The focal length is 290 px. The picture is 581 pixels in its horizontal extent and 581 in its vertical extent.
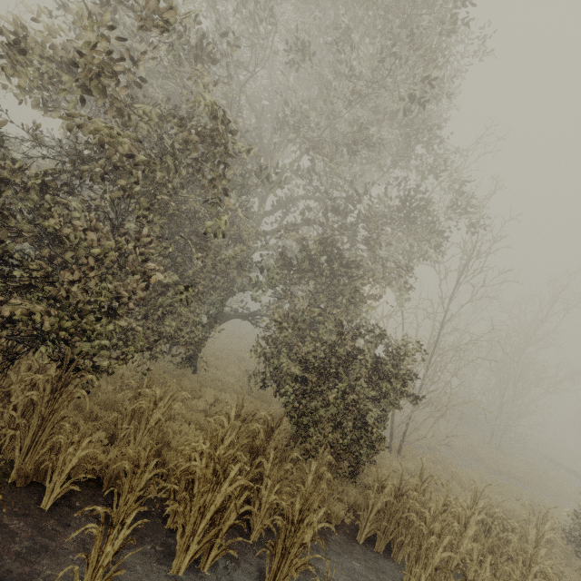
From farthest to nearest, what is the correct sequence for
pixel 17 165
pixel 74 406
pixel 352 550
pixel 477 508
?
pixel 74 406 > pixel 352 550 > pixel 477 508 > pixel 17 165

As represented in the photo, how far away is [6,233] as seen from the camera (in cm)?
412

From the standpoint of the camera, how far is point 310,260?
8539 mm

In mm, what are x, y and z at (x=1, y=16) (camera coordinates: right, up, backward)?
(-4032, 3817, -4051)

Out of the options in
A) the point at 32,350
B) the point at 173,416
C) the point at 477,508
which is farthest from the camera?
the point at 173,416

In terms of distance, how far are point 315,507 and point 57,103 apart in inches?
328

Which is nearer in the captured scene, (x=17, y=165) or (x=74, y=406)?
(x=17, y=165)

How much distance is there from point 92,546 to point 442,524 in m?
5.72

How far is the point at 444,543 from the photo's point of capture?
4.97 m

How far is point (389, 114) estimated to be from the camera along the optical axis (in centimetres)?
922

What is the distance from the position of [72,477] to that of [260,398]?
697 centimetres

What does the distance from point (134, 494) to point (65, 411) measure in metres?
2.92

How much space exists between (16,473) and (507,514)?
1316 centimetres

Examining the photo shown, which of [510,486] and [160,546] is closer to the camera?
[160,546]

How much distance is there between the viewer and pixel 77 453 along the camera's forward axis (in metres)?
4.15

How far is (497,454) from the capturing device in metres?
19.7

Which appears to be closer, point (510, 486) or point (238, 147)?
point (238, 147)

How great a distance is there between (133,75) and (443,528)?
8.94 m

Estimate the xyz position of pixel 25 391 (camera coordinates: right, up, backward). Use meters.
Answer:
(-4.31, -1.65, -4.73)

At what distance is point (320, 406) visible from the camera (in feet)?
21.5

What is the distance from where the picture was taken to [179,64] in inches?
209

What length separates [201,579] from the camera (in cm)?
403

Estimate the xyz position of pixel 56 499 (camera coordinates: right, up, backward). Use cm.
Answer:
(-345, -309, -429)
